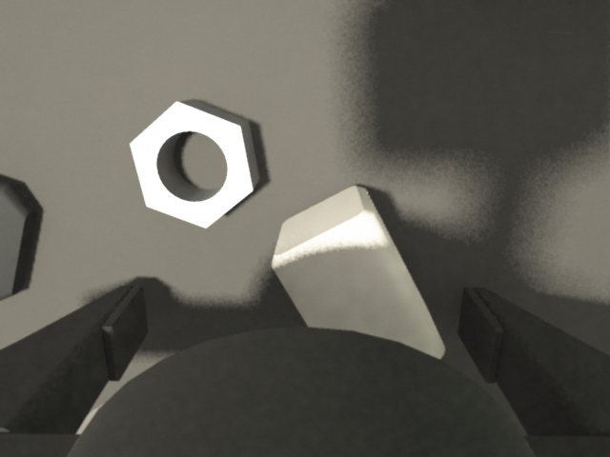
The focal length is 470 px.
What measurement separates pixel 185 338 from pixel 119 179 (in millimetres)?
49

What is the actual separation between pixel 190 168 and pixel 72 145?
0.101 feet

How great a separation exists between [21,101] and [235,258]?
67 millimetres

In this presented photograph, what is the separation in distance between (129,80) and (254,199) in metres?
0.043

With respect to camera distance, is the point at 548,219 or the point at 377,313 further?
the point at 548,219

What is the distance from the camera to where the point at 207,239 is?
0.129m

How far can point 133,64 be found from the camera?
0.116 metres

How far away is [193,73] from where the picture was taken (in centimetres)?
11.6

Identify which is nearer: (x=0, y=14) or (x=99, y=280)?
(x=0, y=14)

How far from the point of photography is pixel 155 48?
0.114 meters

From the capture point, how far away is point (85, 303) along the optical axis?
136 mm

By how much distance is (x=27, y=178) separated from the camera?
4.94 inches

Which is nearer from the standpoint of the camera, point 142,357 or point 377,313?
point 377,313

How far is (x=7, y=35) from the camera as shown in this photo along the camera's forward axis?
4.51 inches

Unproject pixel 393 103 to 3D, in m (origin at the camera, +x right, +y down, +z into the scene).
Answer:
(0.022, -0.031, 0.116)

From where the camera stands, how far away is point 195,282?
13.3 cm

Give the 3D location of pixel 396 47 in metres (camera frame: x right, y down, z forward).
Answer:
(0.022, -0.043, 0.112)
